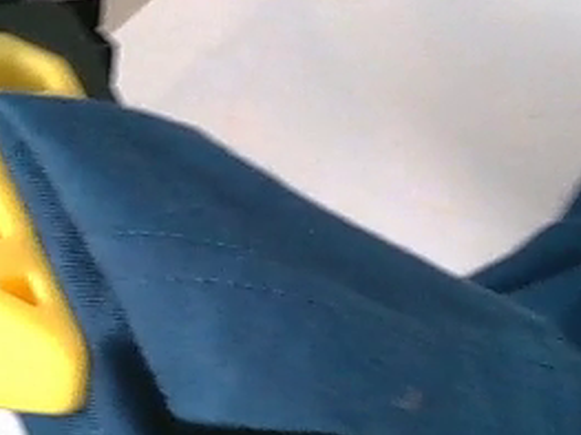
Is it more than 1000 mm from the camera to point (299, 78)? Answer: no
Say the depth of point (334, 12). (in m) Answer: 0.633 m from the camera.
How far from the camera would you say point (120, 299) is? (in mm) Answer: The camera is 117 mm from point (120, 299).
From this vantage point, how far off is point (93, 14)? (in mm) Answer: It's about 197 mm away.
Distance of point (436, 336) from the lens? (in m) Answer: I'd say 0.113 m.
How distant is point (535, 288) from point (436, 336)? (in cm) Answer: Roughly 30.8 cm.
